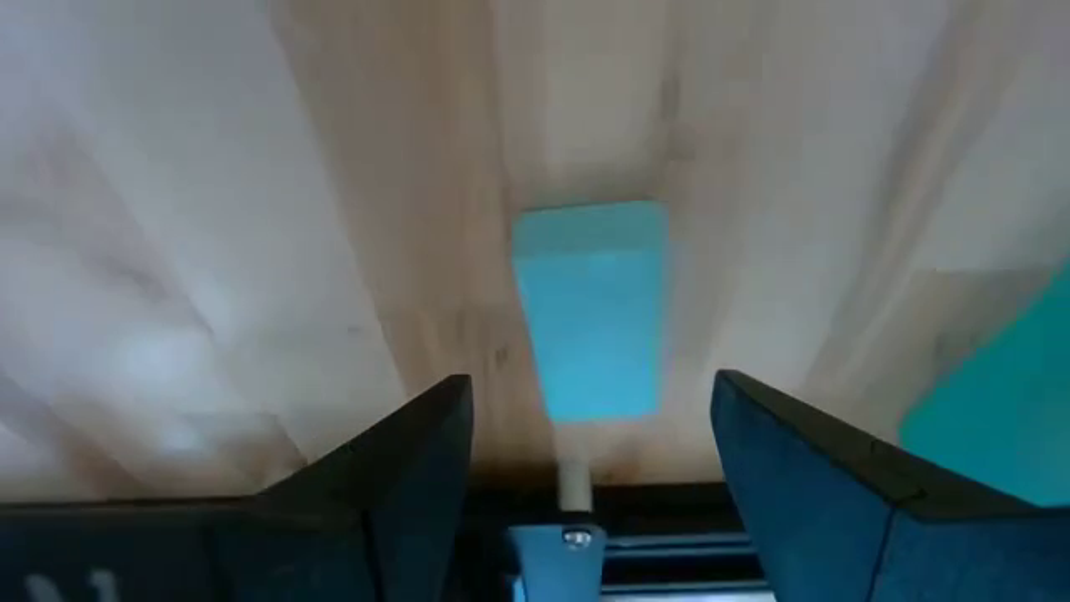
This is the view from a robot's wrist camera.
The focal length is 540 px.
[request] What's the minimum gripper opening that fits around the teal block at x=589, y=249 in centimetres? Just the number.
[reply] 3.1
[request] What is the depth value of the teal block at x=589, y=249 in centimetres? Just the number.
[reply] 11.2
